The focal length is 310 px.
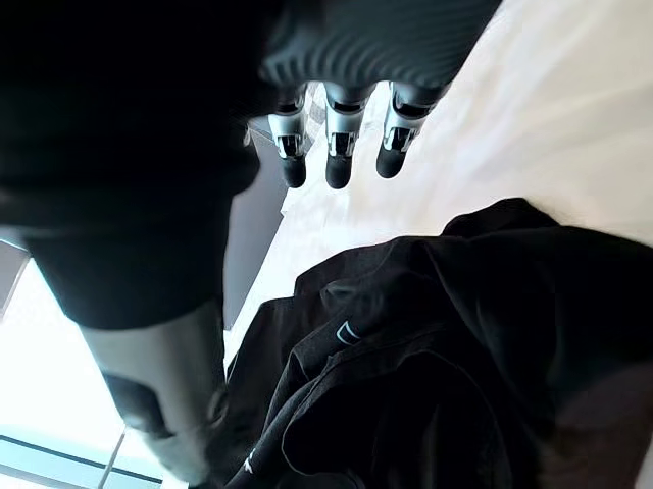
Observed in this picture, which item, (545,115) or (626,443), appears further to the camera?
(545,115)

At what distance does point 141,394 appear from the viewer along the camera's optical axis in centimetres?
7.7

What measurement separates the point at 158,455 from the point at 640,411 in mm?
147

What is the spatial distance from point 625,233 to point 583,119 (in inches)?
2.74

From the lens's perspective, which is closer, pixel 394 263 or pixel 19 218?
pixel 19 218

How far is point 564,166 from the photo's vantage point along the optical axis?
0.158 metres

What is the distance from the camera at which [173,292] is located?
65 mm

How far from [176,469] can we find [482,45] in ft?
1.113

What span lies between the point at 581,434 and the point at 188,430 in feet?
0.403

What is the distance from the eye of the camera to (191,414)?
0.284ft

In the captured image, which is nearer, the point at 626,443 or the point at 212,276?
the point at 212,276

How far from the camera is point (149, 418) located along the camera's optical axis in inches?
3.25

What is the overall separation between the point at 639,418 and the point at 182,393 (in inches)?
5.29

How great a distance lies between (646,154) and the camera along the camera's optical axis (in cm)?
12.7

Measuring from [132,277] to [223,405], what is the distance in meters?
0.056

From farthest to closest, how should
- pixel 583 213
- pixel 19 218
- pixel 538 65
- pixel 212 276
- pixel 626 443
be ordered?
1. pixel 538 65
2. pixel 583 213
3. pixel 626 443
4. pixel 212 276
5. pixel 19 218

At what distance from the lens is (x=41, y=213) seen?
1.89 inches

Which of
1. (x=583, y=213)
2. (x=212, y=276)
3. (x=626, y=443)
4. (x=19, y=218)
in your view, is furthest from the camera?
(x=583, y=213)

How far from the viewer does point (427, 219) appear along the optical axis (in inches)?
9.70

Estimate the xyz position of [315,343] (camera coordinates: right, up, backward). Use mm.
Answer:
(-2, -54, -190)

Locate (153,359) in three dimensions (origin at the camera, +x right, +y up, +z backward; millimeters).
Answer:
(-38, -24, -72)

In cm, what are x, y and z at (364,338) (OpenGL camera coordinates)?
(2.4, -4.2, -15.8)

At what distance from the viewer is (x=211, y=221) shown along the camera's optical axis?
0.201 ft
